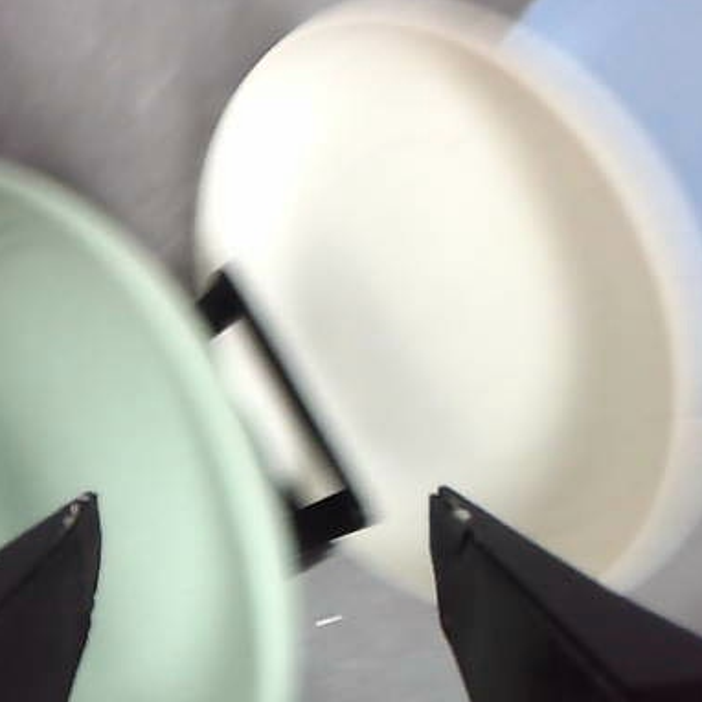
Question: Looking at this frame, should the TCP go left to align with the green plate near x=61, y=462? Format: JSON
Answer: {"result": true}

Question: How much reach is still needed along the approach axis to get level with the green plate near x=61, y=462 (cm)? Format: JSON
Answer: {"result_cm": 12.6}

